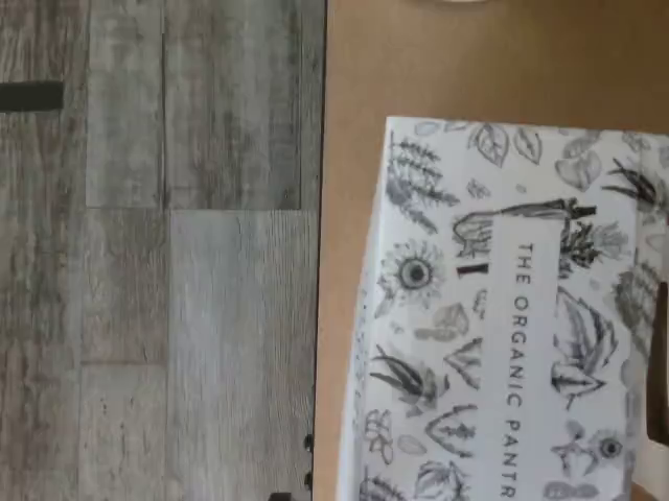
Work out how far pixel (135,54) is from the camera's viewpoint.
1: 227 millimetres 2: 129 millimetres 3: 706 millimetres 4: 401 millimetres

4

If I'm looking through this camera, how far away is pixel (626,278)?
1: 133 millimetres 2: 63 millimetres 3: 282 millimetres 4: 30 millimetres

1

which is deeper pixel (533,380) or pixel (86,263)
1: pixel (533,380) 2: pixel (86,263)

2

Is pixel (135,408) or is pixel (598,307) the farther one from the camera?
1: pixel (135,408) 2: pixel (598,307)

1

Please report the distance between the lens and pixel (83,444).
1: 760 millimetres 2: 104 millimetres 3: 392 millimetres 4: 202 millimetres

3

